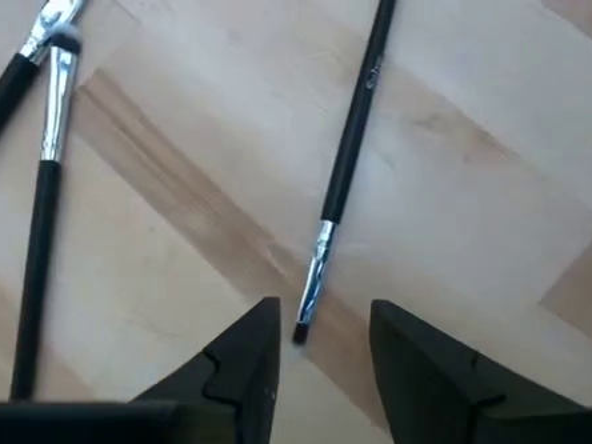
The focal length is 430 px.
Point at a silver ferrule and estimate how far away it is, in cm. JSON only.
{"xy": [328, 227], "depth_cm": 13.2}
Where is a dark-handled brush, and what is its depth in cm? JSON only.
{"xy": [370, 72], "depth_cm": 13.7}
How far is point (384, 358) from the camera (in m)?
0.09
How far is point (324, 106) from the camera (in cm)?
13.9
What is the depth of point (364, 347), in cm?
12.6
